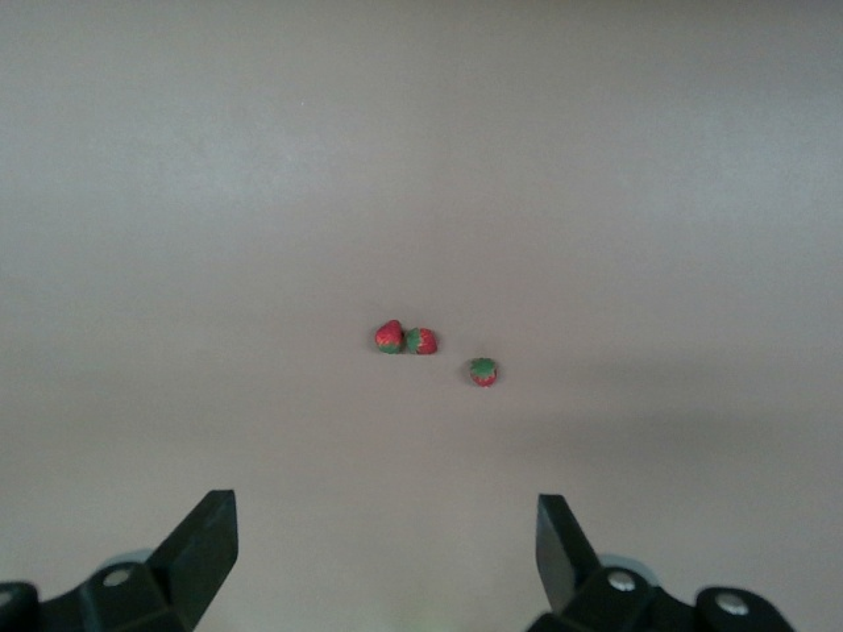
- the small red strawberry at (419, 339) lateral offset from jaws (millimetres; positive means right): +9
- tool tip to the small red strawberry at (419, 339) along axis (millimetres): 406
